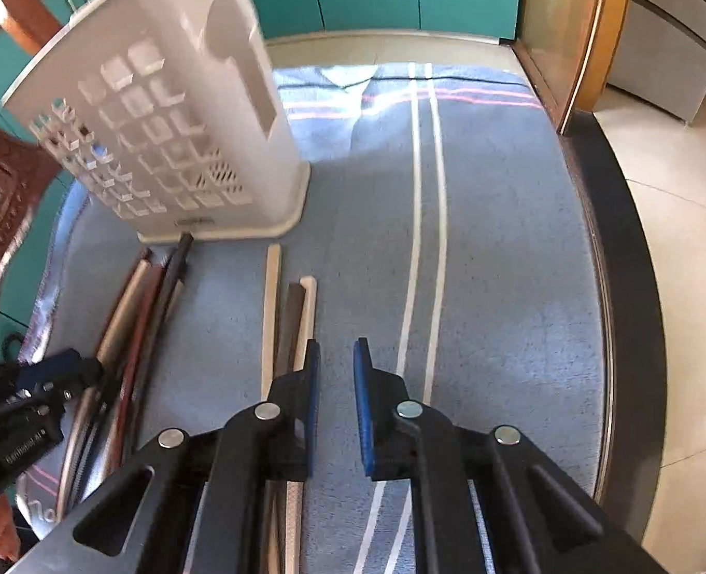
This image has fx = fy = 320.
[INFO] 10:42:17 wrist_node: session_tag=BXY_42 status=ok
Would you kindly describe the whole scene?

A black two-jawed gripper points over a surface covered with a blue-grey cloth that has white and pink stripes. Several slender sticks in light and dark tones lie on the cloth, and a perforated plastic basket stands near the top left. Part of another dark mechanical device is visible at the left edge, and a pale tiled floor can be seen on the right.

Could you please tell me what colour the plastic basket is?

The plastic basket is white or off-white.

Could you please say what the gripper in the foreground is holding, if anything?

The gripper's jaws are open and do not appear to be holding anything.

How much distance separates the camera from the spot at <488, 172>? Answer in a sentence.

The spot at <488, 172> sits about 6.5 inches away.

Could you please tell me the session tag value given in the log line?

BXY_42

